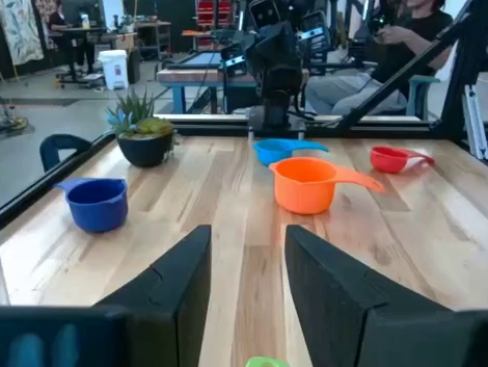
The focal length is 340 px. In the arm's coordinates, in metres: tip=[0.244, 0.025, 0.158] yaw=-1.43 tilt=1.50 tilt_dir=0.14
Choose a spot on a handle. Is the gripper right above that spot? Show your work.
Handle: at (348, 175)
Going straight down, the gripper lands: below the image
Gap right in the image ≈ 0.147 m
Gap up in the image ≈ 0.310 m
Image right, in the arm's axes = (cos(yaw), sin(yaw)) = (cos(-1.43), sin(-1.43)) = (0.140, -0.990)
Image up, in the arm's axes = (-sin(yaw), cos(yaw)) = (0.990, 0.140)
Move = gap right × image right + gap up × image up = 0.147 × (0.140, -0.990) + 0.310 × (0.990, 0.140) = (0.327, -0.102) m
Target = tip + move = (0.244, 0.025) + (0.327, -0.102) = (0.571, -0.077) m
Length of the move = √(0.327² + (-0.102)²) = 0.343 m
Lined up (within 0.02 m)? 0.343 ≥ 0.02, so no
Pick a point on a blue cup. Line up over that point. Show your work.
Blue cup: at (91, 215)
Going straight down, the gripper lands: below the image
Gap right in the image ≈ -0.177 m
Gap up in the image ≈ 0.267 m
Image right, in the arm's axes = (cos(yaw), sin(yaw)) = (cos(-1.43), sin(-1.43)) = (0.140, -0.990)
Image up, in the arm's axes = (-sin(yaw), cos(yaw)) = (0.990, 0.140)
Move = gap right × image right + gap up × image up = -0.177 × (0.140, -0.990) + 0.267 × (0.990, 0.140) = (0.240, 0.213) m
Target = tip + move = (0.244, 0.025) + (0.240, 0.213) = (0.484, 0.238) m
Length of the move = √(0.240² + 0.213²) = 0.321 m
Already lined up (within 0.02 m)? 0.321 ≥ 0.02, so no
